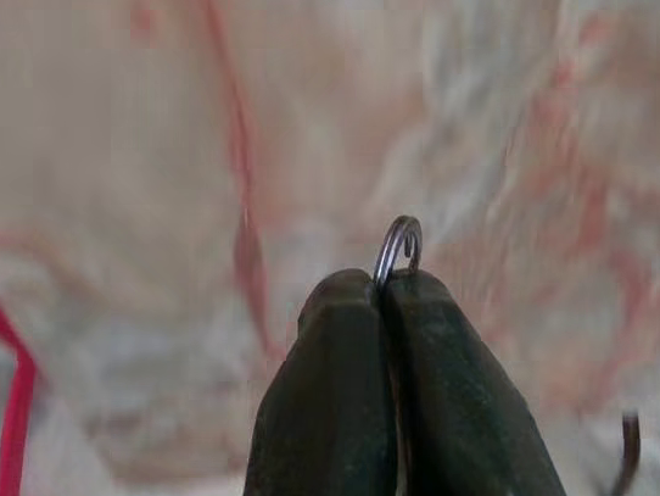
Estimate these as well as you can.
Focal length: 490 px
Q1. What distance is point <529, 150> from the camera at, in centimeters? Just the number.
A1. 26.1

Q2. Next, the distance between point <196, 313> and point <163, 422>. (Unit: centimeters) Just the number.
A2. 14.2

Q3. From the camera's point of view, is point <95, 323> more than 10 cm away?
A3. Yes.

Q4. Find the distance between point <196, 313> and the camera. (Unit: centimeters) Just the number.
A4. 30.5

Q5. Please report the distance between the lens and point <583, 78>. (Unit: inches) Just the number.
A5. 9.3

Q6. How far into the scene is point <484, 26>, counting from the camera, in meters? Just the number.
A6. 0.207

